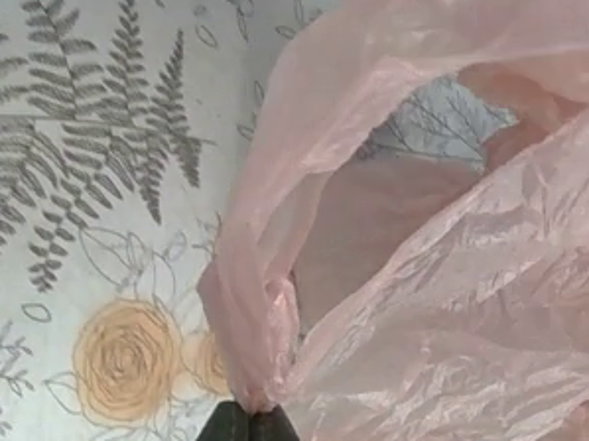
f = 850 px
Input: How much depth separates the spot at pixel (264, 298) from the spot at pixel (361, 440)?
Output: 2.2 cm
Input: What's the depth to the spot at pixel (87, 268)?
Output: 24.9 cm
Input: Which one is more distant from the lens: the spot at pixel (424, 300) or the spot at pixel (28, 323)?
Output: the spot at pixel (28, 323)
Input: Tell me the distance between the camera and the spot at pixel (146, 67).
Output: 26.3 cm
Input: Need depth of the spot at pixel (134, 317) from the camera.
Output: 26.1 cm
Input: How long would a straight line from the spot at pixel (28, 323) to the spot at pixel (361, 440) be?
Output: 11.6 cm
